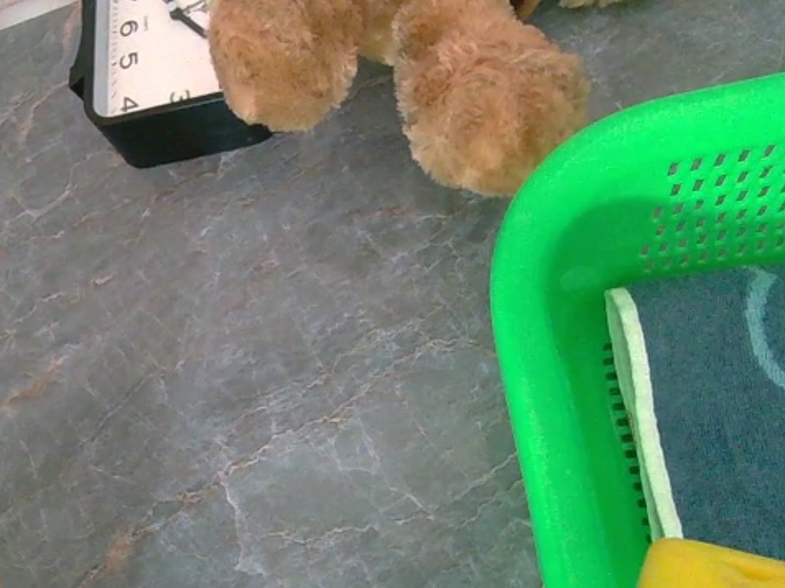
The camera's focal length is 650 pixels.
If a hook dragged the blue-grey towel near (723,351) horizontally until it lined up with the picture's centre, would it move right or left?
left

Would cropping away the left half of the photo leave the blue-grey towel near (723,351) in it?
yes

